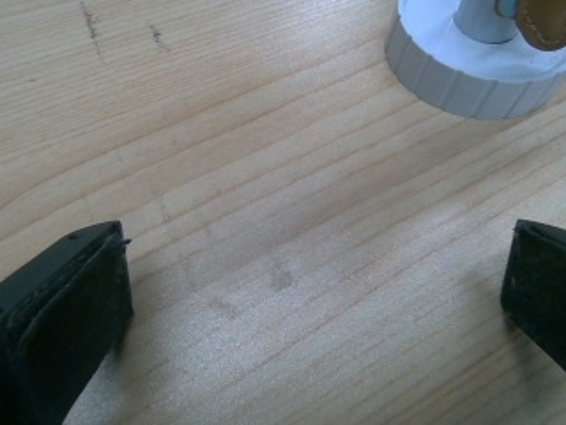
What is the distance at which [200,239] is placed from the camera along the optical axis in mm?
103

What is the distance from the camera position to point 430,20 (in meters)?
0.123

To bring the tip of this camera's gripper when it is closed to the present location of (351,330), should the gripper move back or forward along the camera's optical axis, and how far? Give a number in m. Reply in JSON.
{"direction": "back", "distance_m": 0.020}

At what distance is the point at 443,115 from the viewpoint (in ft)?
0.404

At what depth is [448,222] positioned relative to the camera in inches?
4.20

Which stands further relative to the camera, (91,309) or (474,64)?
(474,64)

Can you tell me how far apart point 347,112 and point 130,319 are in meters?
0.088

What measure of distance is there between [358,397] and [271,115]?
3.28 inches

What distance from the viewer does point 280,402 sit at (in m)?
0.086

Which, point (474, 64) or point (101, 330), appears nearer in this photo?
point (101, 330)

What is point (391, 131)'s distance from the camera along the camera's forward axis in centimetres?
12.0

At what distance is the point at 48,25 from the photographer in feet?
0.460

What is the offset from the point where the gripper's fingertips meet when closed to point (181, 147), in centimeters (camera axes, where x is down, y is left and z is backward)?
(-2.7, 3.8, -0.3)

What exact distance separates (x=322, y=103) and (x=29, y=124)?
9.4 centimetres

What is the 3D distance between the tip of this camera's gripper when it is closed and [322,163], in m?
0.023

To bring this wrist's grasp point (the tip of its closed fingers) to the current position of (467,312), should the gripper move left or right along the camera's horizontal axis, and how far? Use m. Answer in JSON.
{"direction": "right", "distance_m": 0.039}

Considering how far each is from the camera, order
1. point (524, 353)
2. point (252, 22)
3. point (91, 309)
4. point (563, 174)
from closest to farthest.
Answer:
1. point (91, 309)
2. point (524, 353)
3. point (563, 174)
4. point (252, 22)

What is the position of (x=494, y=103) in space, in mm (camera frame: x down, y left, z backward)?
(-33, -64, -117)

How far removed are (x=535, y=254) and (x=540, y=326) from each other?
0.047 ft

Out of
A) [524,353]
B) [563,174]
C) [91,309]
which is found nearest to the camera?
[91,309]

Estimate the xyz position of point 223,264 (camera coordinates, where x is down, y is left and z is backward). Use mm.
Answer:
(14, 16, -100)

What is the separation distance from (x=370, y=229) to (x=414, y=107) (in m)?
0.047

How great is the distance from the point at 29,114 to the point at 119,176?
0.135 ft

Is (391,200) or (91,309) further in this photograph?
(391,200)

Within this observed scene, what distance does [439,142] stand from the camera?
0.118m

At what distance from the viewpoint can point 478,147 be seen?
118 millimetres

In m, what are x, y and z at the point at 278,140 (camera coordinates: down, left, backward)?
(-0.022, 0.001, -0.118)
